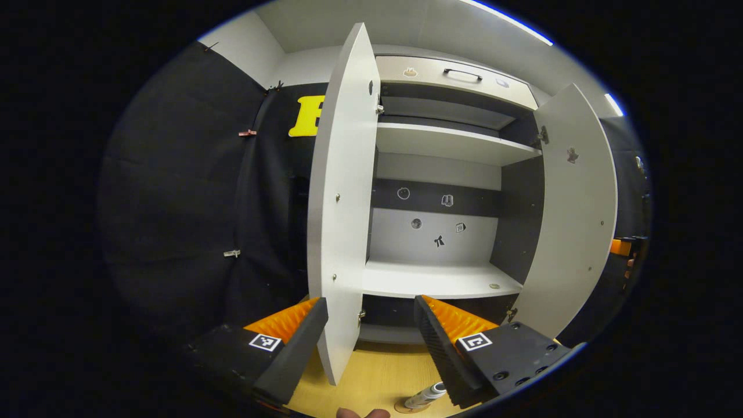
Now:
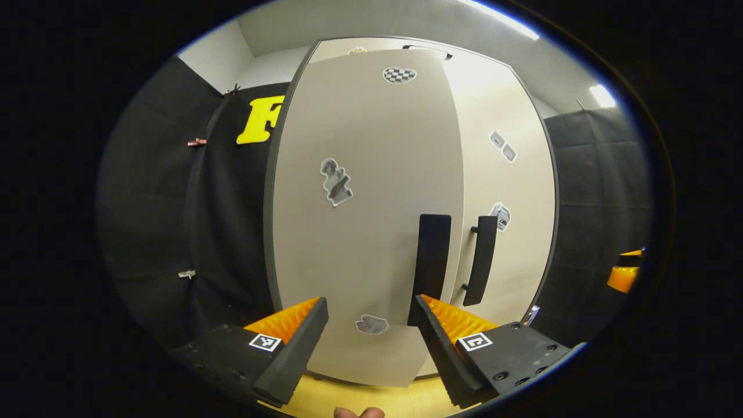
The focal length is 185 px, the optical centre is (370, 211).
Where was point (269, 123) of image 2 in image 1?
[318, 119]
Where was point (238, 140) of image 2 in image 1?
[290, 133]
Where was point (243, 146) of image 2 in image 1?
[295, 138]
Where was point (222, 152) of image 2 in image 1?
[272, 144]
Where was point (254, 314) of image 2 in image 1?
[292, 291]
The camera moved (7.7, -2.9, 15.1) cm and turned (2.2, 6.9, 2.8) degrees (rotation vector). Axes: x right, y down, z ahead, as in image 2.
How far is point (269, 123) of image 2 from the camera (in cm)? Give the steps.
Same point in image 1: (318, 119)
Lens distortion: too large to triangulate
Depth by eye ~ 72.0 cm
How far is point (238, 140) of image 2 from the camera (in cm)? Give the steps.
Same point in image 1: (290, 133)
Lens distortion: too large to triangulate
Depth by eye ~ 68.5 cm
